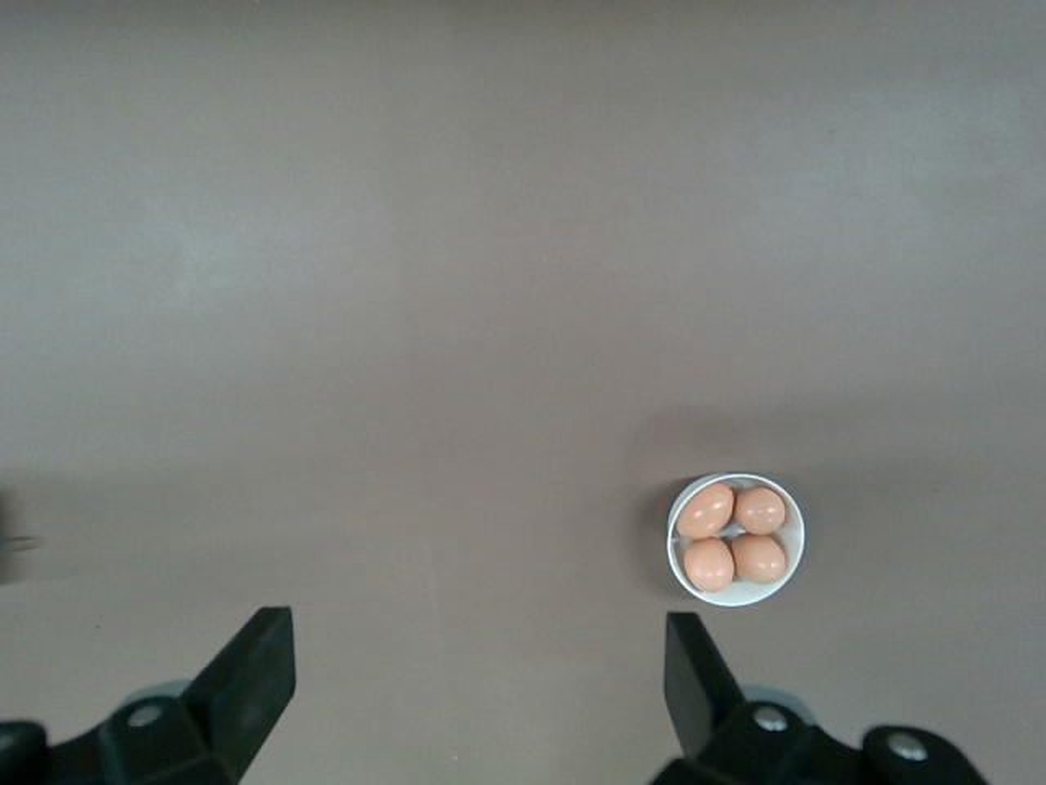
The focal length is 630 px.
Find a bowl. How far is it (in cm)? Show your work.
Location: (742, 592)
Edge pixels: (667, 539), (803, 539)
Size in pixels = 803 - 667 = 136 px
Actual size ≈ 11.5 cm
Distance = focal length · actual size / size in pixels = 630 · 11.5 / 136 = 53.3 cm
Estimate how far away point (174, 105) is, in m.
0.52
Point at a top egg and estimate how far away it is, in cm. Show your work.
Location: (706, 514)
Edge pixels: (684, 535), (730, 489)
Size in pixels = √((730 - 684)² + (535 - 489)²) = 65 px
Actual size ≈ 5.6 cm
Distance = focal length · actual size / size in pixels = 630 · 5.6 / 65 = 54.3 cm
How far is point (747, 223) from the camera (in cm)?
54.1
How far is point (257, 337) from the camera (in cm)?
54.8
